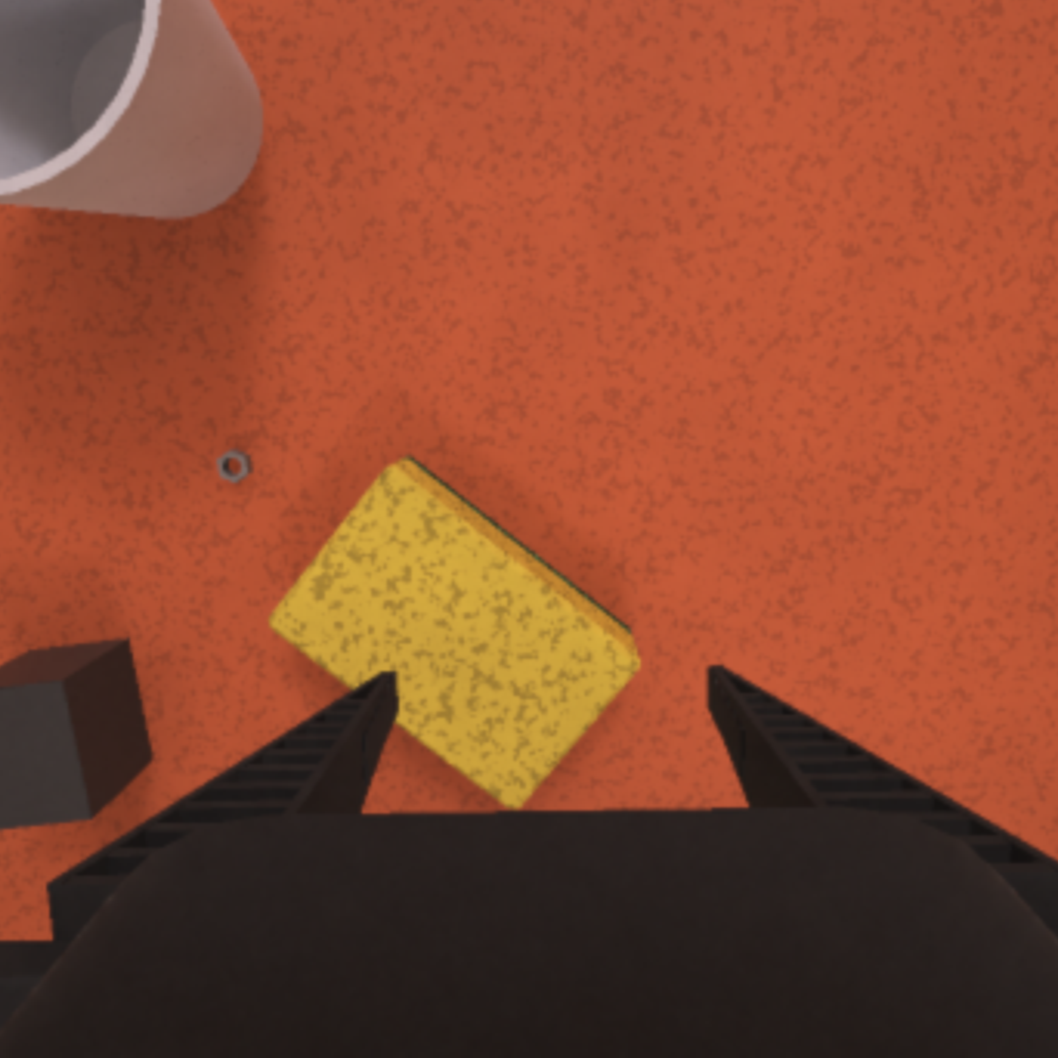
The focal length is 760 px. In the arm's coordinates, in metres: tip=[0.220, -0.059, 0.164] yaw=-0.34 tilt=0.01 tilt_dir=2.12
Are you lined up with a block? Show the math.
Block: at (51, 734)
Spot straight below the gripper: (552, 565)
Error right in the picture ≈ -0.154 m
Error up in the picture ≈ -0.041 m
Picture right, in the arm's axes = (cos(yaw), sin(yaw)) = (cos(-0.34), sin(-0.34)) = (0.943, -0.333)
Picture up, in the arm's axes = (-sin(yaw), cos(yaw)) = (0.333, 0.943)
Move = error right * picture right + error up * picture up = -0.154 * (0.943, -0.333) + (-0.041) * (0.333, 0.943) = (-0.159, 0.013) m
Goal = tip + move = (0.220, -0.059) + (-0.159, 0.013) = (0.061, -0.046) m
Length of the move = sqrt((-0.159)^2 + 0.013^2) = 0.160 m
Lined up (within 0.02 m)? 0.160 >= 0.02, so no
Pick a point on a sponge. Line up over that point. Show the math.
Sponge: at (459, 632)
Spot straight below the gripper: (552, 565)
Error right in the picture ≈ -0.028 m
Error up in the picture ≈ -0.013 m
Picture right, in the arm's axes = (cos(yaw), sin(yaw)) = (cos(-0.34), sin(-0.34)) = (0.943, -0.333)
Picture up, in the arm's axes = (-sin(yaw), cos(yaw)) = (0.333, 0.943)
Move = error right * picture right + error up * picture up = -0.028 * (0.943, -0.333) + (-0.013) * (0.333, 0.943) = (-0.031, -0.003) m
Goal = tip + move = (0.220, -0.059) + (-0.031, -0.003) = (0.189, -0.062) m
Length of the move = sqrt((-0.031)^2 + (-0.003)^2) = 0.031 m
Lined up to begin with (within 0.02 m)? 0.031 >= 0.02, so no
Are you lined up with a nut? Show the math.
Nut: at (227, 471)
Spot straight below the gripper: (552, 565)
Error right in the picture ≈ -0.109 m
Error up in the picture ≈ 0.035 m
Picture right, in the arm's axes = (cos(yaw), sin(yaw)) = (cos(-0.34), sin(-0.34)) = (0.943, -0.333)
Picture up, in the arm's axes = (-sin(yaw), cos(yaw)) = (0.333, 0.943)
Move = error right * picture right + error up * picture up = -0.109 * (0.943, -0.333) + 0.035 * (0.333, 0.943) = (-0.091, 0.069) m
Goal = tip + move = (0.220, -0.059) + (-0.091, 0.069) = (0.129, 0.010) m
Length of the move = sqrt((-0.091)^2 + 0.069^2) = 0.114 m
Lined up (within 0.02 m)? 0.114 >= 0.02, so no
